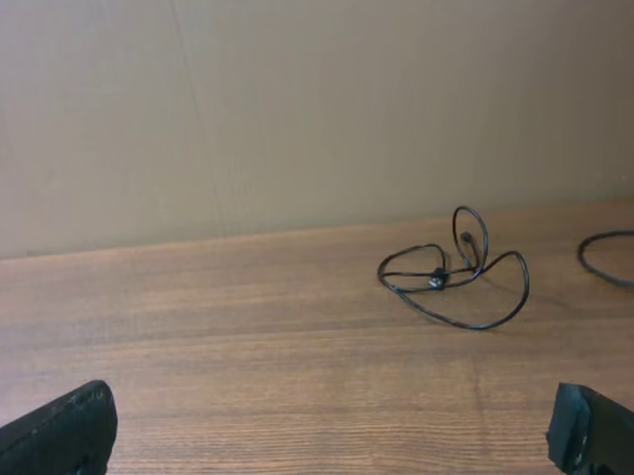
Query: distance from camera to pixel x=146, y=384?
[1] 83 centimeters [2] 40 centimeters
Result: 2
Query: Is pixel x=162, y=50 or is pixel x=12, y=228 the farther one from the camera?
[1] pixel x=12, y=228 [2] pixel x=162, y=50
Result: 1
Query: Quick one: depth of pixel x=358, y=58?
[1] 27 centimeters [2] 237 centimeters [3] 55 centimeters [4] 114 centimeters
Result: 3
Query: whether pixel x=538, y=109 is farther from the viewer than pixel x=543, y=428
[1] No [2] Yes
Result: 2
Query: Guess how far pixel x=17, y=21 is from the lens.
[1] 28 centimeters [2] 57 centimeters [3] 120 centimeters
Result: 2
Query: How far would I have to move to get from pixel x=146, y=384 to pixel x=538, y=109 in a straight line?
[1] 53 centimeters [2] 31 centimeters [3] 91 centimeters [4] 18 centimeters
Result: 1
